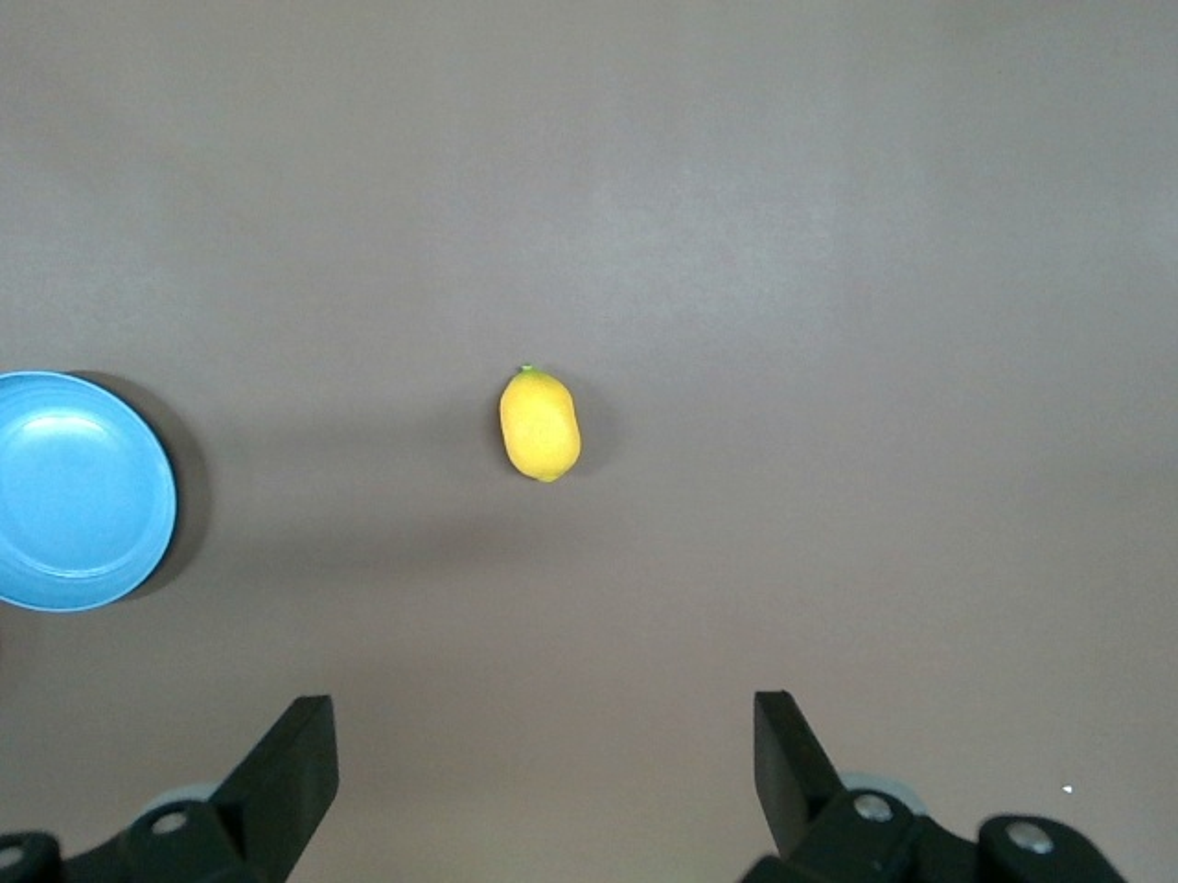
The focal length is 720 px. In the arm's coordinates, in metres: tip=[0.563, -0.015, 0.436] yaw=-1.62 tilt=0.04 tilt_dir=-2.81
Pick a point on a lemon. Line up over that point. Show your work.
Lemon: at (542, 436)
Where the gripper would land: (567, 446)
Error right in the picture ≈ -0.019 m
Error up in the picture ≈ 0.008 m
Picture right, in the arm's axes = (cos(yaw), sin(yaw)) = (cos(-1.62), sin(-1.62)) = (-0.049, -0.999)
Picture up, in the arm's axes = (-sin(yaw), cos(yaw)) = (0.999, -0.049)
Move = error right * picture right + error up * picture up = -0.019 * (-0.049, -0.999) + 0.008 * (0.999, -0.049) = (0.009, 0.019) m
Goal = tip + move = (0.563, -0.015) + (0.009, 0.019) = (0.572, 0.004) m
Length of the move = sqrt(0.009^2 + 0.019^2) = 0.021 m
Lined up to begin with (within 0.02 m)? 0.021 >= 0.02, so no
